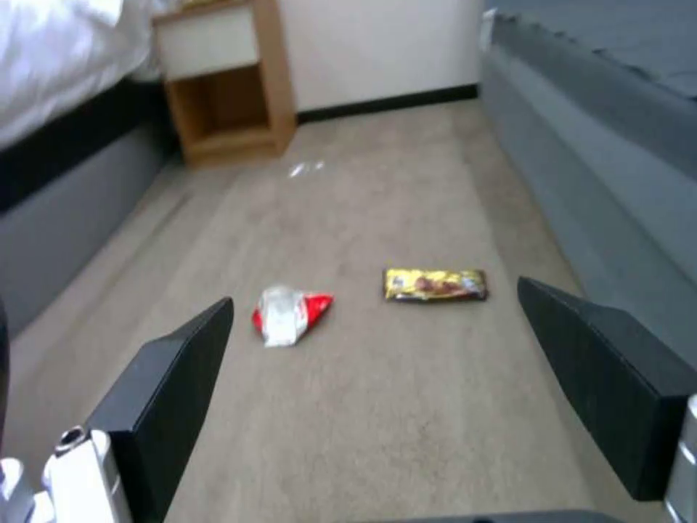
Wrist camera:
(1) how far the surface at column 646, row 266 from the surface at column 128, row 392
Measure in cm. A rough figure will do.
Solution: Around 56 centimeters.
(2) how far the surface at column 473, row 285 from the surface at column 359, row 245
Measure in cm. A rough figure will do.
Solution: Around 30 centimeters.
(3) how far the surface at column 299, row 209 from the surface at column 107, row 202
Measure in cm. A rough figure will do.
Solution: Around 62 centimeters.
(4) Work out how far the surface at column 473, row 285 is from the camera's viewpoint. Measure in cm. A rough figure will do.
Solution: Around 69 centimeters.
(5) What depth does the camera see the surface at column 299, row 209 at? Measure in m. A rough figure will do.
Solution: Around 1.07 meters.
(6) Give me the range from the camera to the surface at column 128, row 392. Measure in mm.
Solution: Around 77 millimeters.
